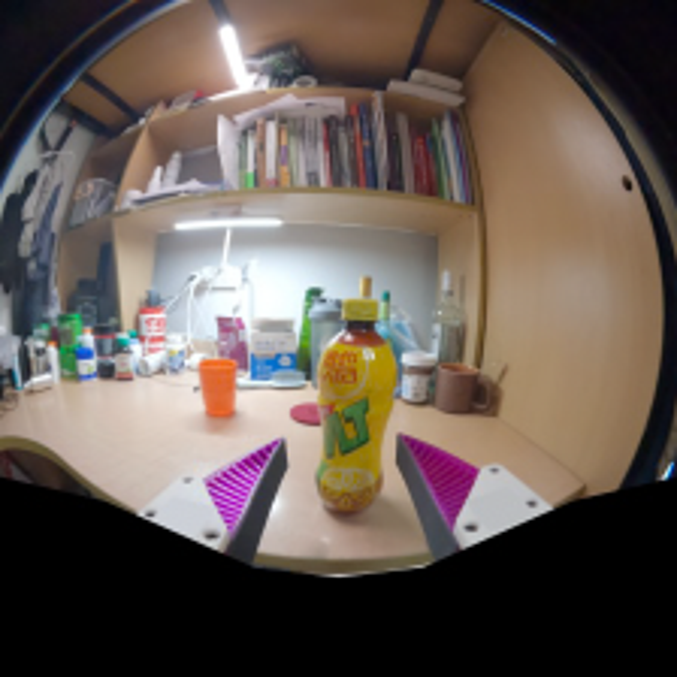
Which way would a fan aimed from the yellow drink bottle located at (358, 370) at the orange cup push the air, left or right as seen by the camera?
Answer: left
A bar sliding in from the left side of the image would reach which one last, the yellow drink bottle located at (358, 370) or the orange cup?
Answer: the yellow drink bottle
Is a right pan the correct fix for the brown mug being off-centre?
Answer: yes
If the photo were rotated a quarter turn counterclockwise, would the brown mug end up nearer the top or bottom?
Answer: top
